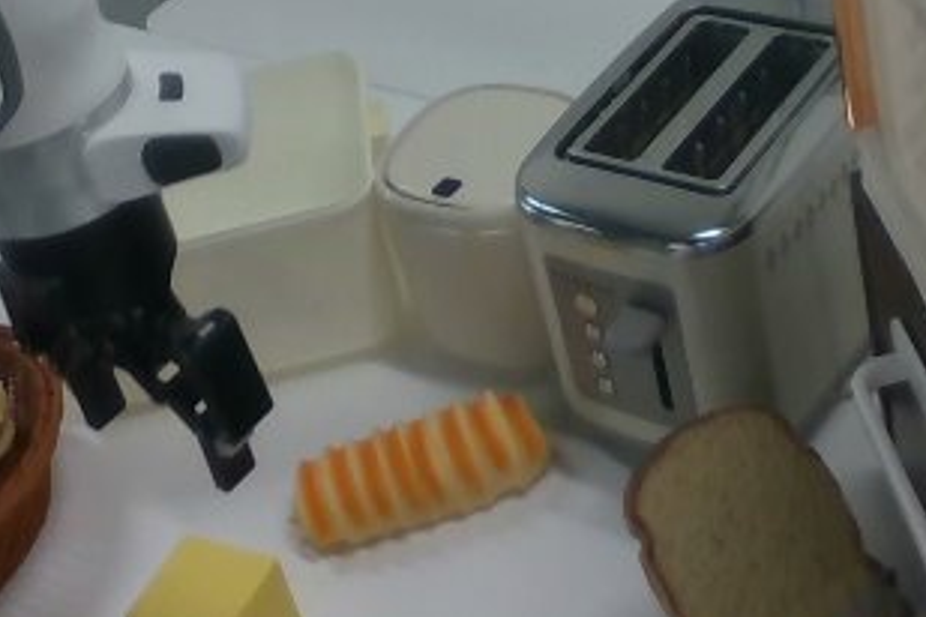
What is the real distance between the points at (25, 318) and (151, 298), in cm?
10.7
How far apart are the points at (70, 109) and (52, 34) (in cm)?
3.5
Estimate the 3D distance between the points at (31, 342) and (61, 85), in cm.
20.8
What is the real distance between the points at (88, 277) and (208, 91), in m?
0.096
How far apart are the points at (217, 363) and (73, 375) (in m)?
0.126
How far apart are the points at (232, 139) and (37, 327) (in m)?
0.193
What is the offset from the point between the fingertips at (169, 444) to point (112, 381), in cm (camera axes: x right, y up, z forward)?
-3.2, 2.7, 2.1
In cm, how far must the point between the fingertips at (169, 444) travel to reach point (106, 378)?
4.8
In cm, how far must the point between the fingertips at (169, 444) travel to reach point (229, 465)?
5.7
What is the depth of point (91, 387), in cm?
90.1
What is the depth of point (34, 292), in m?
0.793
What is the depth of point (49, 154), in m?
0.740
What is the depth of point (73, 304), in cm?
79.0
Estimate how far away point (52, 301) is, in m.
0.791
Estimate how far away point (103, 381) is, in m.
0.907
